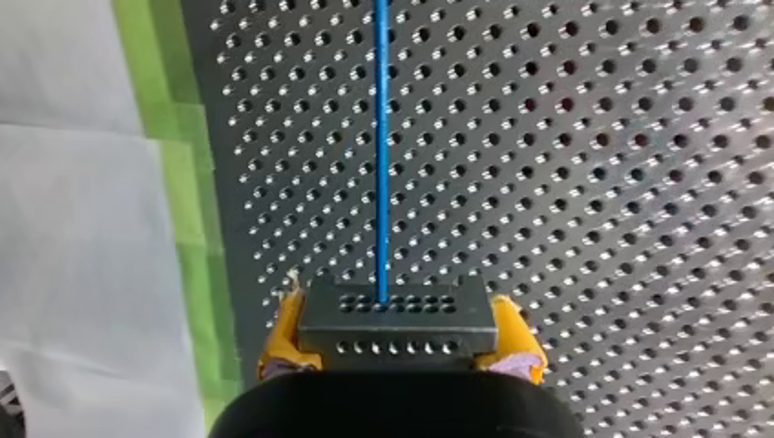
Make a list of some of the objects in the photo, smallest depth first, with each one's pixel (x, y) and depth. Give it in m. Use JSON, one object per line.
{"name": "green tape", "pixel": [154, 35], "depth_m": 0.358}
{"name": "white paper sheet", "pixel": [62, 64], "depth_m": 0.385}
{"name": "white paper sheet", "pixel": [95, 342], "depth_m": 0.513}

